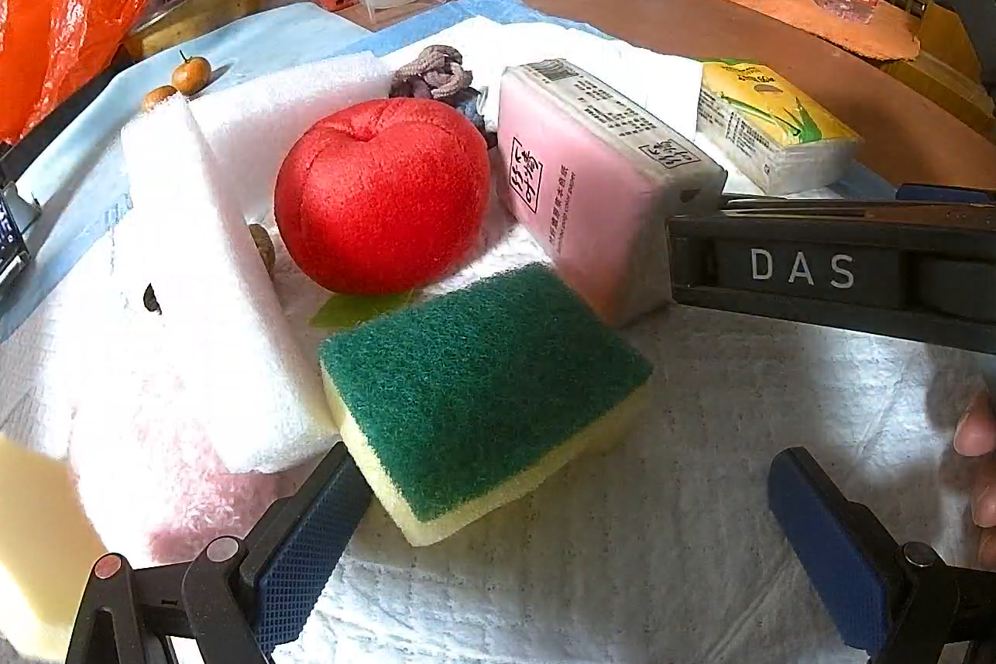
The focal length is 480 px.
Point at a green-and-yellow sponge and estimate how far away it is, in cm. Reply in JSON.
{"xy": [484, 390], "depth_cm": 8.3}
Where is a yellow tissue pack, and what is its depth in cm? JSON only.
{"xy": [771, 123], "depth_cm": 15.1}
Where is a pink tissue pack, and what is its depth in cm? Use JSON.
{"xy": [592, 181], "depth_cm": 10.9}
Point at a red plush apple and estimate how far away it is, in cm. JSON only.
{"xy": [383, 193], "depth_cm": 10.5}
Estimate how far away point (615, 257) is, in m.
0.111
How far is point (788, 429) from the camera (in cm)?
11.7
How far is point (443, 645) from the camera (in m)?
0.086
